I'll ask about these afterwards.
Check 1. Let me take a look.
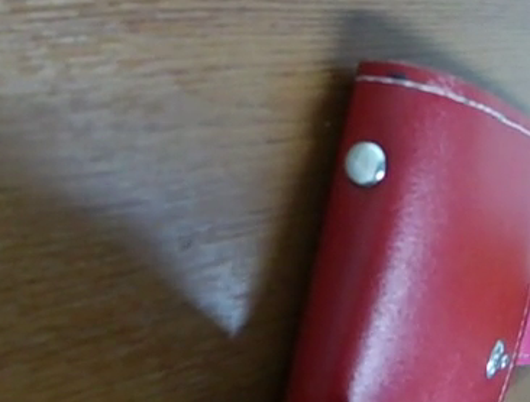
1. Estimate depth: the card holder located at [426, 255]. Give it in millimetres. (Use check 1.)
89 mm
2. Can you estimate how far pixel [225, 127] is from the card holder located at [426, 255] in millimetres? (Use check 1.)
35 mm
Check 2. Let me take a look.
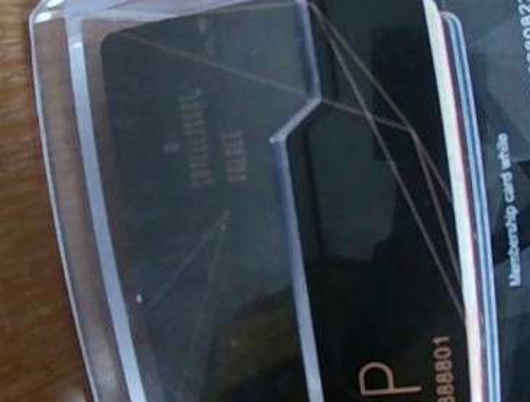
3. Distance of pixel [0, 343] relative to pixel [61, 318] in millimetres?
12 mm
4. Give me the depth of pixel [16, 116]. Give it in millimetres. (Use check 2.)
95 mm
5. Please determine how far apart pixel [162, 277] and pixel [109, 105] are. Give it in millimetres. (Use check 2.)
30 mm
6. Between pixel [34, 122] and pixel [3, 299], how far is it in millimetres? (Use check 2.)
30 mm
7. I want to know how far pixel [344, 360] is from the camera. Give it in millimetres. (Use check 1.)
87 mm
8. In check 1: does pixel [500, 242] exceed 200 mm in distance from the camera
no
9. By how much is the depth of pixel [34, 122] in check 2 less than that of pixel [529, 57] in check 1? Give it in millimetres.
32 mm
